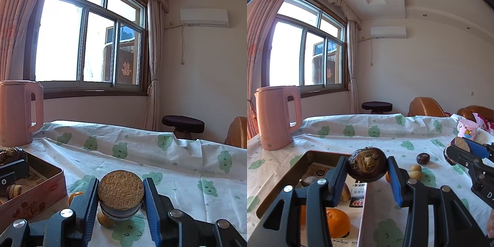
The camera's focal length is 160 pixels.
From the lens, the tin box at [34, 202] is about 0.6 ft away.
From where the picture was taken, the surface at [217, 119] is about 6.9 ft away.
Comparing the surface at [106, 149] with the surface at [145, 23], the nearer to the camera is the surface at [106, 149].
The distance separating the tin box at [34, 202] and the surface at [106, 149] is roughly 0.9 ft.
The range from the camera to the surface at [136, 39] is 7.4 ft.
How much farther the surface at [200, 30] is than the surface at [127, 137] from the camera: 5.2 ft.
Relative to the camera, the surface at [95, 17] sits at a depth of 5.1 ft.
